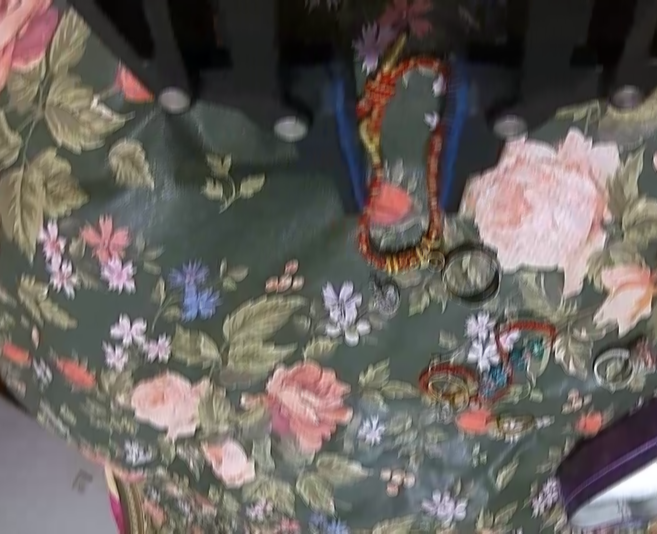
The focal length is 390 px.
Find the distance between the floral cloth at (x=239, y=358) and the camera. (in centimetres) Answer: 15.8 cm
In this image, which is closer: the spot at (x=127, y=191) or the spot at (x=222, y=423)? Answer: the spot at (x=127, y=191)
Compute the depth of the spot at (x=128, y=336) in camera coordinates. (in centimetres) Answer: 13.1 cm
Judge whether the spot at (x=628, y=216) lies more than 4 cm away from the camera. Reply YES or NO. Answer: YES
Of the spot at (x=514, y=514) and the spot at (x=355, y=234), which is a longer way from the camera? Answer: the spot at (x=514, y=514)
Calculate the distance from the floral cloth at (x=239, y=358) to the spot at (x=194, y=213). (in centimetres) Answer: 7.4 cm
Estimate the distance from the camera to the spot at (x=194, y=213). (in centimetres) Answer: 10.7 cm
